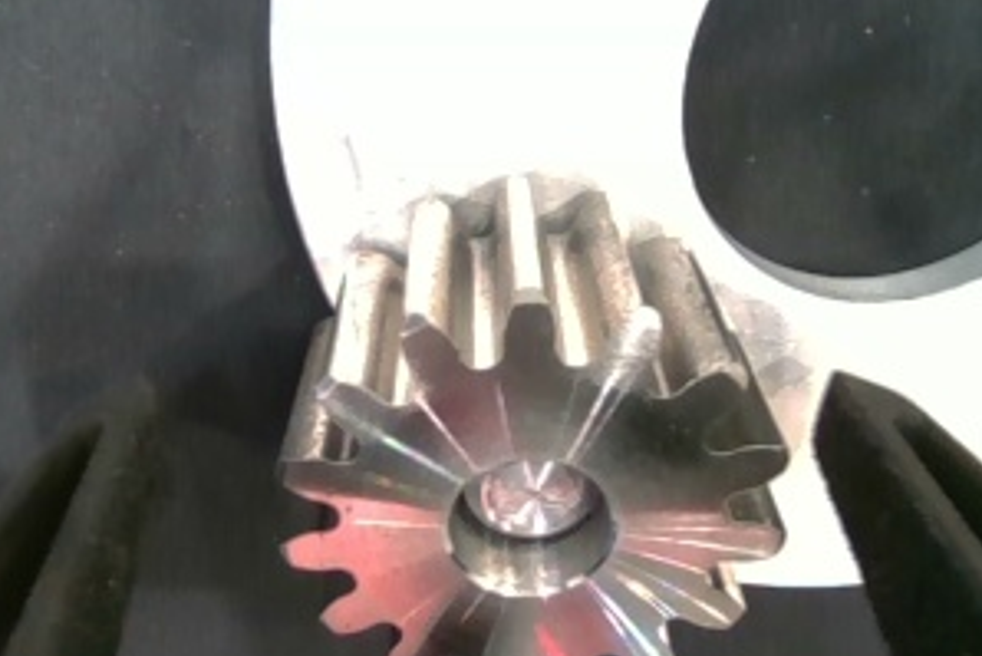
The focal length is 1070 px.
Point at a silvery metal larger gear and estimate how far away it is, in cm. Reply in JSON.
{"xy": [532, 433], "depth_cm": 9.9}
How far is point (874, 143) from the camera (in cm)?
12.2
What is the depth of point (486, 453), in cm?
10.0
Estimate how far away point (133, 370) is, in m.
0.143
